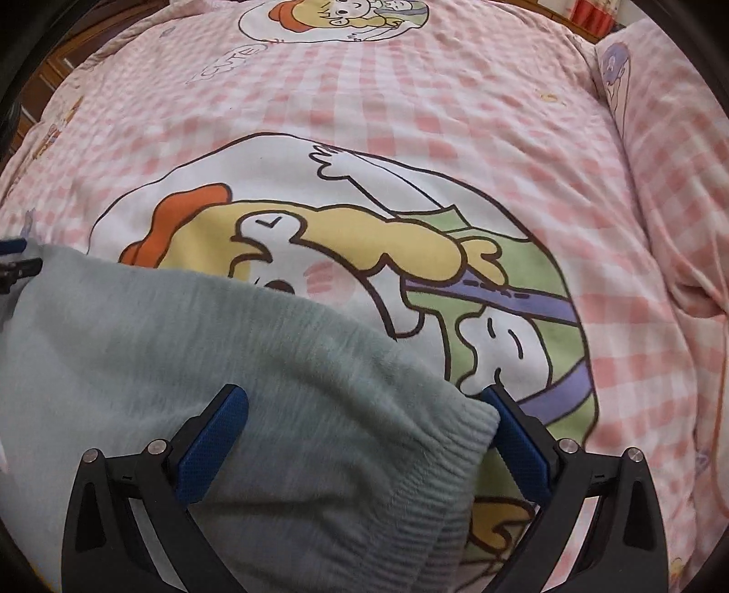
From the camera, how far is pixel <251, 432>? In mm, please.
89 mm

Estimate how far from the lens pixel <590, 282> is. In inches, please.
4.6 in

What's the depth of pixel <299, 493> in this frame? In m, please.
0.081 m

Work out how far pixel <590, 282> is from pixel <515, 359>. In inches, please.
2.8 in

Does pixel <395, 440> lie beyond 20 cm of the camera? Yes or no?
no

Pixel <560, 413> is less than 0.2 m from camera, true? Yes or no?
yes

